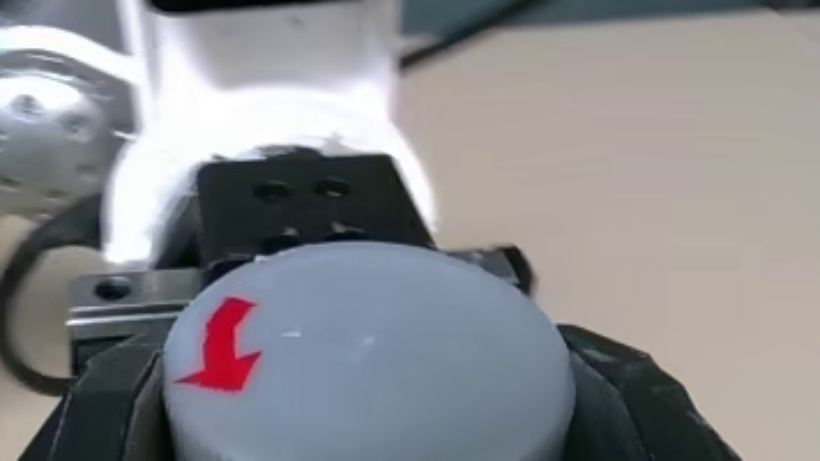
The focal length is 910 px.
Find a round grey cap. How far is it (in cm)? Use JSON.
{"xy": [374, 397], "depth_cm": 10.9}
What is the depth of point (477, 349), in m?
0.113
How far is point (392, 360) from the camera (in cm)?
11.3
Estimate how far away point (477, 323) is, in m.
0.117
